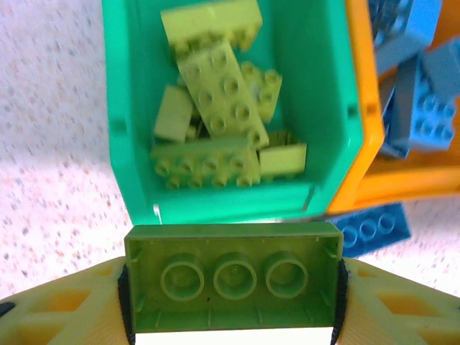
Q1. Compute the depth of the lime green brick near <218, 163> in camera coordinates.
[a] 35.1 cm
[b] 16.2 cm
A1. b

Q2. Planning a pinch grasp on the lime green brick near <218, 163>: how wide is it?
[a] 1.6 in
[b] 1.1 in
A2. b

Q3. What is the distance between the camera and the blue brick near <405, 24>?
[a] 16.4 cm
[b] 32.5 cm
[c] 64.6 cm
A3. a

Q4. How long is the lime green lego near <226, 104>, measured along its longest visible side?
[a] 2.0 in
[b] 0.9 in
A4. a

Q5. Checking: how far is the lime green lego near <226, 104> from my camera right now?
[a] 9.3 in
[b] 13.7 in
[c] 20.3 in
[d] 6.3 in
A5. d

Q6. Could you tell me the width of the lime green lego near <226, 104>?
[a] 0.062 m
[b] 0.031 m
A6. b

